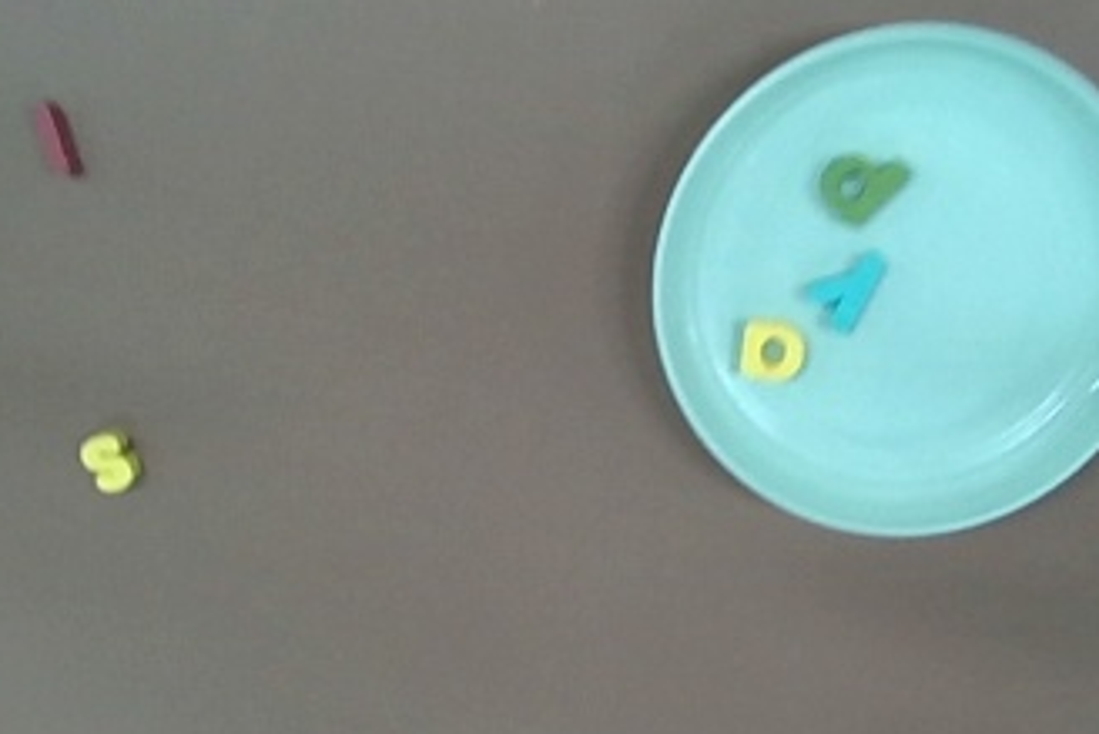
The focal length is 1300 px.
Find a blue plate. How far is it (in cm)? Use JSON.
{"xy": [916, 242], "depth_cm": 51.4}
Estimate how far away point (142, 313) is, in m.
0.547
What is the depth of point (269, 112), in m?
0.514
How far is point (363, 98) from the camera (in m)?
0.511
